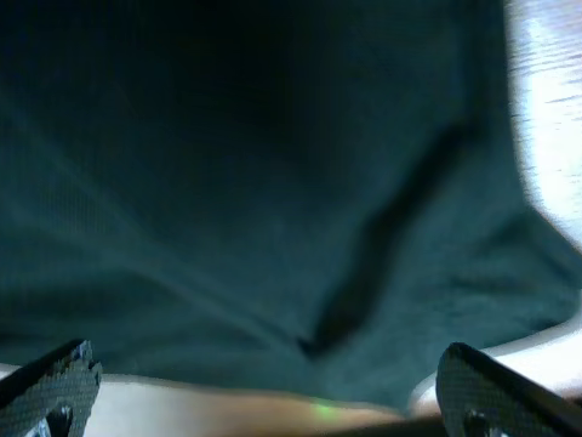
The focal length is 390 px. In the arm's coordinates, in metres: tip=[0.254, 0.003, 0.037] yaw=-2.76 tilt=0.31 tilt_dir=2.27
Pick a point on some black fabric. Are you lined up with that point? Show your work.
Black fabric: at (204, 187)
Going straight down, the gripper lands at: (253, 231)
Offset right in the image: about -0.014 m
Offset up in the image: about 0.019 m
Image right, in the arm's axes = (cos(yaw), sin(yaw)) = (cos(-2.76), sin(-2.76)) = (-0.928, -0.372)
Image up, in the arm's axes = (-sin(yaw), cos(yaw)) = (0.372, -0.928)
Move = offset right * image right + offset up * image up = -0.014 * (-0.928, -0.372) + 0.019 * (0.372, -0.928) = (0.020, -0.012) m
Target = tip + move = (0.254, 0.003) + (0.020, -0.012) = (0.274, -0.009) m
Distance to move = sqrt(0.020^2 + (-0.012)^2) = 0.023 m
Lined up (within 0.02 m)? 0.023 >= 0.02, so no
